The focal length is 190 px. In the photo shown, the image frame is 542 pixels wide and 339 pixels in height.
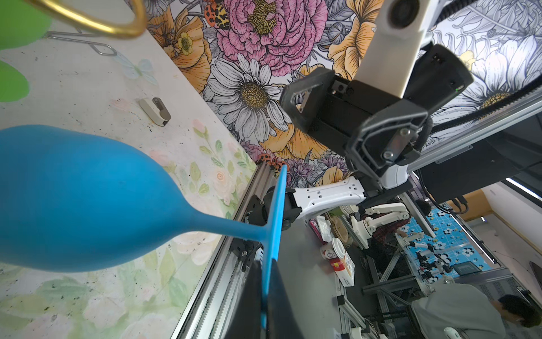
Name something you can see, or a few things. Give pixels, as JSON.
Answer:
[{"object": "blue wine glass", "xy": [73, 199]}]

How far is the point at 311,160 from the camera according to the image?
29.78 inches

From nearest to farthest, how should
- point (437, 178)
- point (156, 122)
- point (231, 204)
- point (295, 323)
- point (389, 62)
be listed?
1. point (295, 323)
2. point (389, 62)
3. point (156, 122)
4. point (231, 204)
5. point (437, 178)

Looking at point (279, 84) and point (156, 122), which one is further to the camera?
point (279, 84)

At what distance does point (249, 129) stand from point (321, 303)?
615 millimetres

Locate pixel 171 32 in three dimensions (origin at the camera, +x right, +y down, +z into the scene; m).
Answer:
(-0.321, -0.424, 0.664)

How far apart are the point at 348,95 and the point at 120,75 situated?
0.494m

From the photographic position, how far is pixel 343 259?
2.605ft

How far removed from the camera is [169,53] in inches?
27.45

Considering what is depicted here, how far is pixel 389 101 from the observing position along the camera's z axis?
16.9cm

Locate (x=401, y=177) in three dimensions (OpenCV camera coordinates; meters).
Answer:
(0.306, 0.030, 0.423)

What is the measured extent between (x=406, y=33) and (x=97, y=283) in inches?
16.62

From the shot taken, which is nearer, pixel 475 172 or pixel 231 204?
pixel 231 204

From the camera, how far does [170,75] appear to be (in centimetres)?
58.1

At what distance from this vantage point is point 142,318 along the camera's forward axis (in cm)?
26.4

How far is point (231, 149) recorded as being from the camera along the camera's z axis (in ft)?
2.100

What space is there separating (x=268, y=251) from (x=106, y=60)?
554 mm

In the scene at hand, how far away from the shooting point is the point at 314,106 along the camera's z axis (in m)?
0.201
